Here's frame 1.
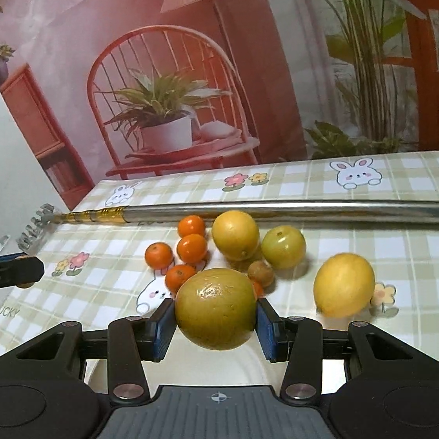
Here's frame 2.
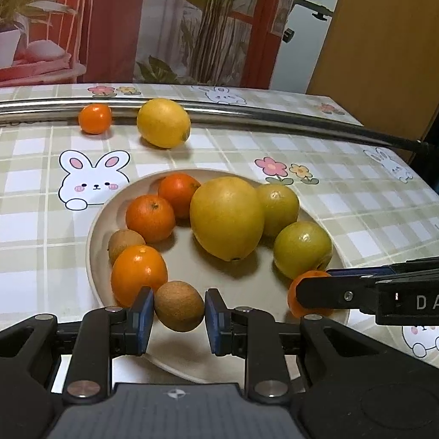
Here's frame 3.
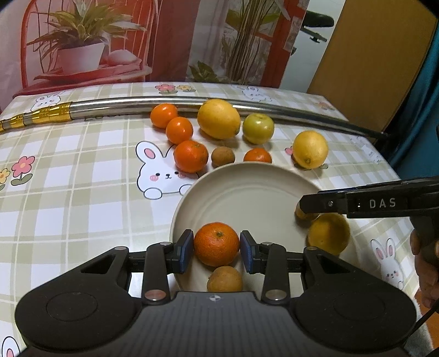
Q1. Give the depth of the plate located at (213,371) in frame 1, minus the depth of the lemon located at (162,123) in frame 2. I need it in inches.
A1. -1.7

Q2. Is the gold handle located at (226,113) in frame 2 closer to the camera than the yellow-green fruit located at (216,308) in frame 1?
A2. No

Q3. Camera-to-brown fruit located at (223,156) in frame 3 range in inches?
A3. 8.8

